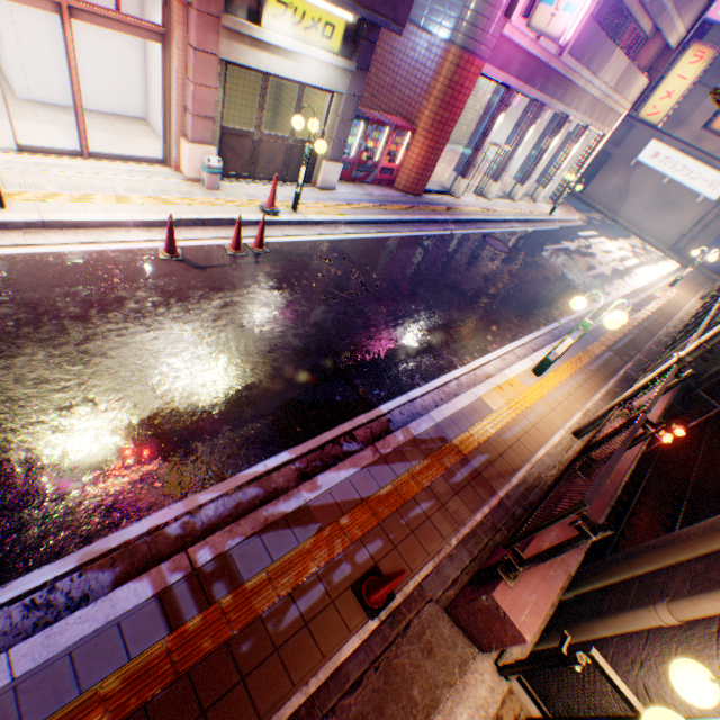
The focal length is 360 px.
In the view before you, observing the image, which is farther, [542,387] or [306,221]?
[306,221]

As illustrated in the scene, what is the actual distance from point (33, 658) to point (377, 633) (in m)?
3.01

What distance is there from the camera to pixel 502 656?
3.84m

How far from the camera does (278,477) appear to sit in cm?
482

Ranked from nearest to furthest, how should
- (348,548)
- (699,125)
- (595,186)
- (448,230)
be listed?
(348,548)
(448,230)
(699,125)
(595,186)

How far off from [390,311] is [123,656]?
7.17 metres

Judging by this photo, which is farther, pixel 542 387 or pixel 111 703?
pixel 542 387

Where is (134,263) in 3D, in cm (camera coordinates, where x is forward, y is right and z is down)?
(659, -413, -176)

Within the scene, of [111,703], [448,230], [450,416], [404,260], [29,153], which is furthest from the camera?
[448,230]

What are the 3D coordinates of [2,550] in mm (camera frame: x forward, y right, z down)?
(3406, -3380, 1804)

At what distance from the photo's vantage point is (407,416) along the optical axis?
6414 millimetres

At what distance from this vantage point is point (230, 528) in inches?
158

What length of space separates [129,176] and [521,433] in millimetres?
10013

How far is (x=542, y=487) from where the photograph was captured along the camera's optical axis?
6.08 m

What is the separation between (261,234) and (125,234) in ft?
8.55

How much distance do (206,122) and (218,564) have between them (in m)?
8.96

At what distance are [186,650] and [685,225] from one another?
3691cm

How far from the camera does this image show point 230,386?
18.2 ft

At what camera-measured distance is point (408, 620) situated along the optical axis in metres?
4.03

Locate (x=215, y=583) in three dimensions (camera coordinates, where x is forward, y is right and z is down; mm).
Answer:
(3643, -1463, 2260)

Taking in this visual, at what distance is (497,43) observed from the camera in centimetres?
1146

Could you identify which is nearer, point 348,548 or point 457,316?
point 348,548

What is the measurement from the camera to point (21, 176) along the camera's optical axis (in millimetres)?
6793
